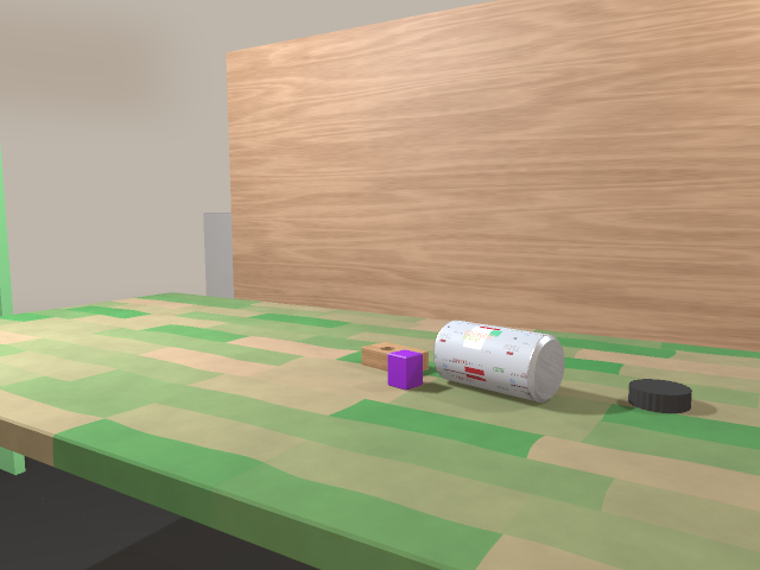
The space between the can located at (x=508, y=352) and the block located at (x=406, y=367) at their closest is 1.2 centimetres.
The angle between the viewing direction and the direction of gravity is 83 deg.
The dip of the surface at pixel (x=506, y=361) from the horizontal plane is 75 deg.
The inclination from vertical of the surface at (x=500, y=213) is 0 deg.
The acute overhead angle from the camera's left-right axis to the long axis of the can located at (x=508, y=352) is 45 deg.
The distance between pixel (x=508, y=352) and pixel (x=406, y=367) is 10.8 centimetres.
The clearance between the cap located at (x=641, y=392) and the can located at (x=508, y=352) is 6.1 centimetres.
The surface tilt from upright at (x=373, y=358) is 0 deg.
